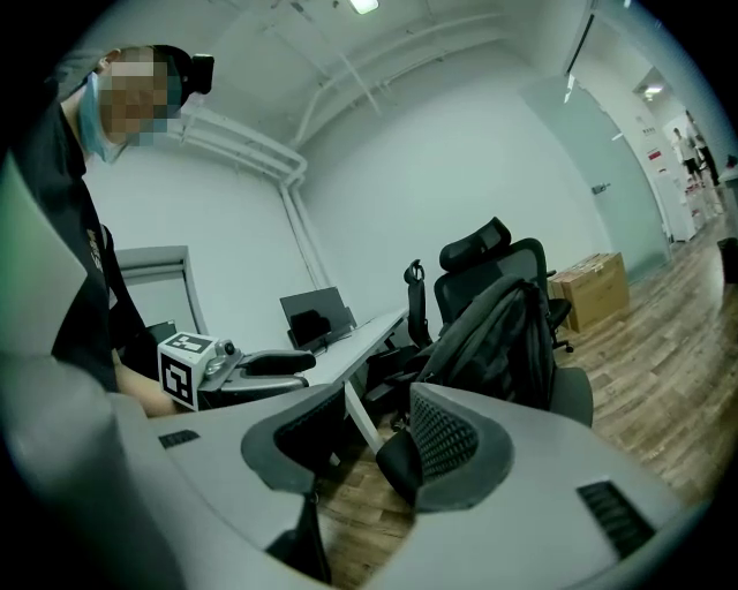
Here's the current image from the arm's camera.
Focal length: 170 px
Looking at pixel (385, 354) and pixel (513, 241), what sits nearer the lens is pixel (385, 354).
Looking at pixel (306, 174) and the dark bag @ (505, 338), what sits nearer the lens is the dark bag @ (505, 338).
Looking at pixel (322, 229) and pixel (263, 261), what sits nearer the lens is pixel (263, 261).
